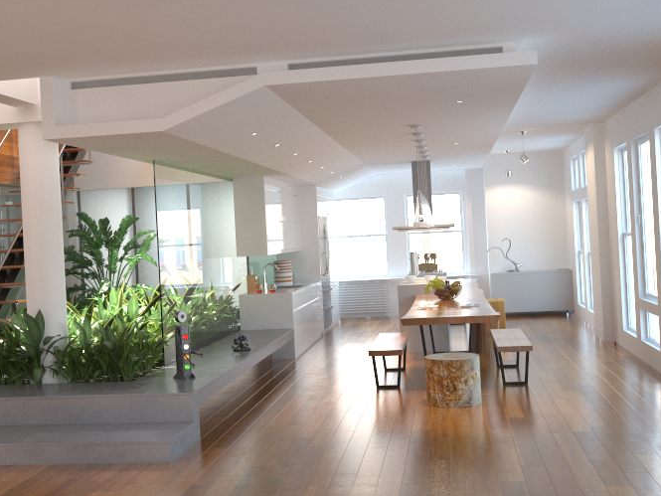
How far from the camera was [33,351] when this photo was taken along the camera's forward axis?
7251 mm

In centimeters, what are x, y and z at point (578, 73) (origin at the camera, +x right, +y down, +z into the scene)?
(203, -143, 721)

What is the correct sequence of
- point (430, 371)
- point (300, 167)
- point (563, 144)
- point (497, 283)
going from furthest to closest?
1. point (497, 283)
2. point (563, 144)
3. point (300, 167)
4. point (430, 371)

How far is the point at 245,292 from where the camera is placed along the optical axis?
446 inches

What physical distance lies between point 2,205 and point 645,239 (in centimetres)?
694

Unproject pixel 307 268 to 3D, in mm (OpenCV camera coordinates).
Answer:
(-348, 315, 13367)

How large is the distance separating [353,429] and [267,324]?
14.1ft

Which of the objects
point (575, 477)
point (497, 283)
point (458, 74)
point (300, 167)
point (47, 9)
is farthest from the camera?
point (497, 283)

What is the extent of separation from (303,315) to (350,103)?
5.08 meters

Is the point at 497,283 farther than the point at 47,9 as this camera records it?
Yes

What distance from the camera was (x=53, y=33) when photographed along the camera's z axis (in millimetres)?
4923

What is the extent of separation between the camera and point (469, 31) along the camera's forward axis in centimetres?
546

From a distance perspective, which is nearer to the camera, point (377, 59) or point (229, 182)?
point (377, 59)

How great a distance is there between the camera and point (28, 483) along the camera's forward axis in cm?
564

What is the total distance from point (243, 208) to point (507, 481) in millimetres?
6404

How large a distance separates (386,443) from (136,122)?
284 centimetres

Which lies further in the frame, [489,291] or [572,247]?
[489,291]

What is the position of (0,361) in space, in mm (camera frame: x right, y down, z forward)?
(-2774, 952, 7376)

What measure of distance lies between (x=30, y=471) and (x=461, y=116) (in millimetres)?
4798

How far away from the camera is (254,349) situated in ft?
29.5

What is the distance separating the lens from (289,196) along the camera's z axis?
1262 cm

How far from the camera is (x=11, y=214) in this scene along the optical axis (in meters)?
10.3

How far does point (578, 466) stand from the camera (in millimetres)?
5422
